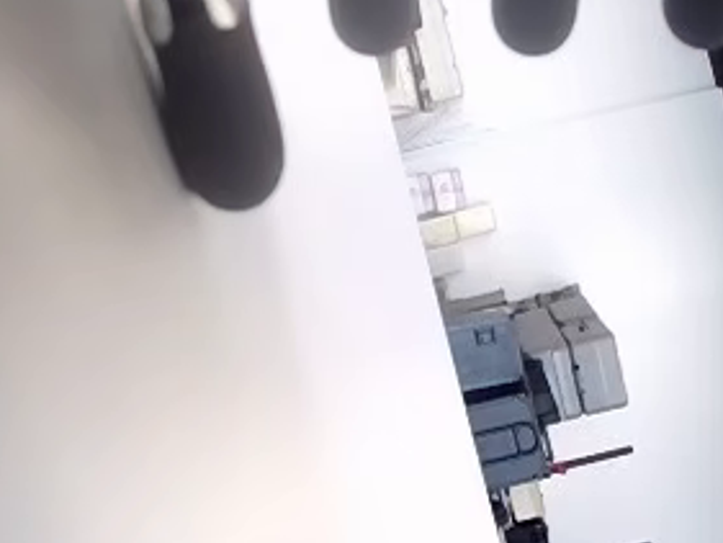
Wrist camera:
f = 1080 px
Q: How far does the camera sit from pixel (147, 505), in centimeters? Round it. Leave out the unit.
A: 8
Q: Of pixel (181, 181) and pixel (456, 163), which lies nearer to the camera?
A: pixel (181, 181)
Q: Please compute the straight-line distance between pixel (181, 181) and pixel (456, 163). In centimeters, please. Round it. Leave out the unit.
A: 365
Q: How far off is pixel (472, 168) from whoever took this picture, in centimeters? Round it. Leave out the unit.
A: 372
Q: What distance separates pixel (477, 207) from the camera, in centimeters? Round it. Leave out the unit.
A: 375
